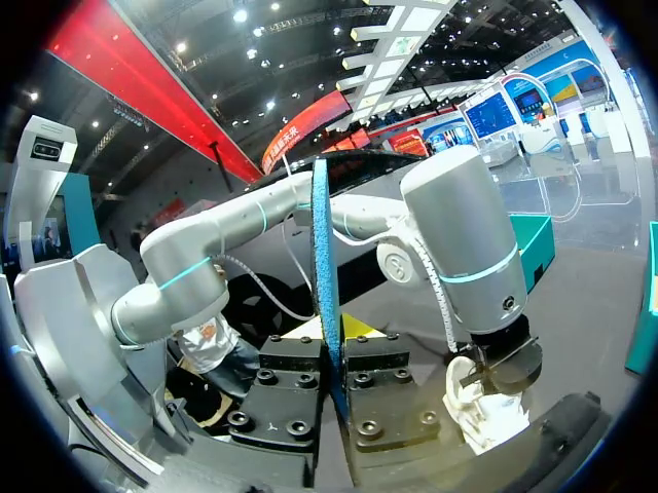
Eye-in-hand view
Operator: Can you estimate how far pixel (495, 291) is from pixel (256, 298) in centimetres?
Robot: 281 cm
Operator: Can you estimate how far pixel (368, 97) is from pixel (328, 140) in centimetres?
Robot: 223 cm
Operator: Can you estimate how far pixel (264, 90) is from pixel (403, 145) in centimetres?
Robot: 464 cm
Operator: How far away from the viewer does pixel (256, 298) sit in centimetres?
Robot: 261 cm
